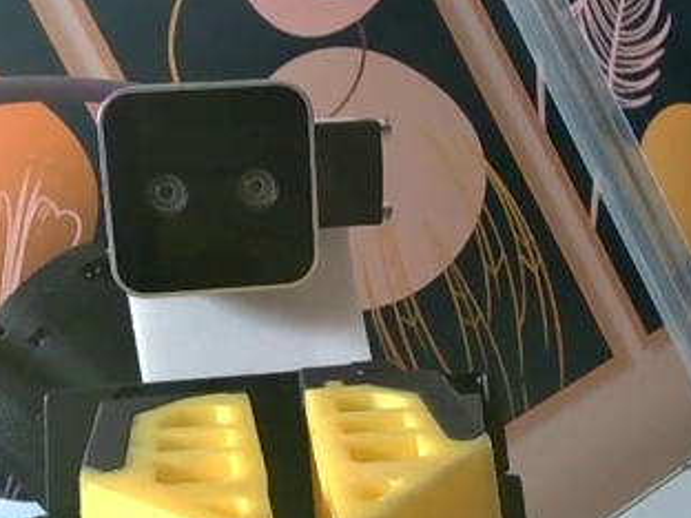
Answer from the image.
the point at 238,262 distance from viewpoint (cm):
18
the point at 211,3 depth from viewpoint (cm):
81
which farther the point at 158,299 or the point at 479,58:
point at 479,58
the point at 344,399 depth value (cm):
15
